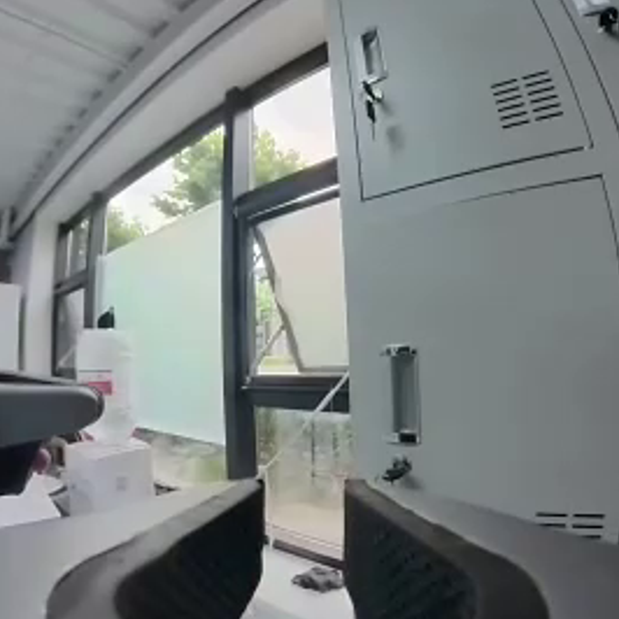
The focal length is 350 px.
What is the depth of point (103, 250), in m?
2.672
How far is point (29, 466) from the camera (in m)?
0.192
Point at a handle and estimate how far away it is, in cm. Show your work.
Position in the image: (403, 394)
Edges: (401, 344), (405, 442)
Span in pixels = sqrt((405 - 401)**2 + (442 - 344)**2) = 98 px
True span ~ 10.9 cm
Depth = focal length * true span / span in pixels = 350 * 10.9 / 98 = 38.9 cm
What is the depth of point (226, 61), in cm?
149.9
